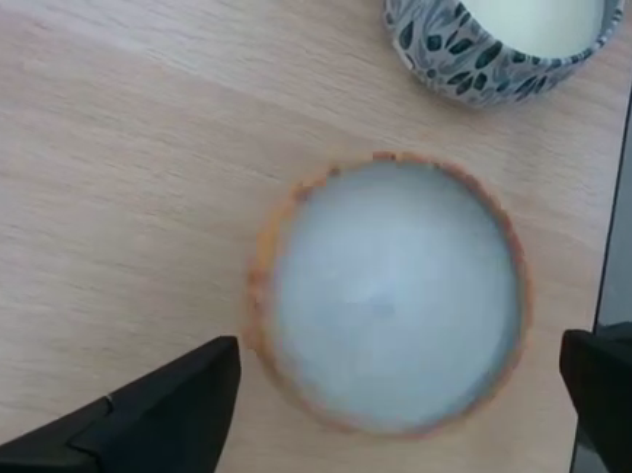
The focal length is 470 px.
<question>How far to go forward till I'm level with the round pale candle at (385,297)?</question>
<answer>2.2 cm</answer>
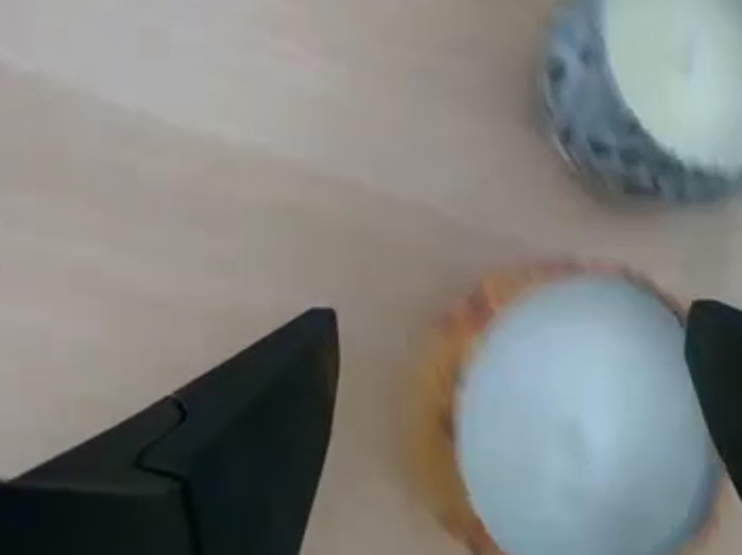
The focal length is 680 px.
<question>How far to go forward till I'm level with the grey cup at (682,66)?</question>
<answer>5.8 cm</answer>
